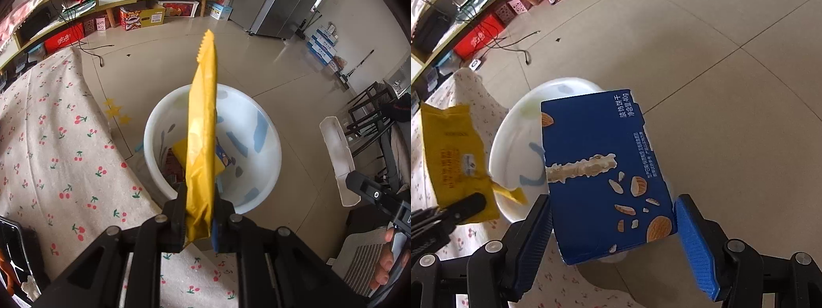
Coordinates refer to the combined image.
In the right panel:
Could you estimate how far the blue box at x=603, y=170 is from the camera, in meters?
0.118 m.

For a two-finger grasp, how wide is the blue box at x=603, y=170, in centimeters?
5.6 cm.

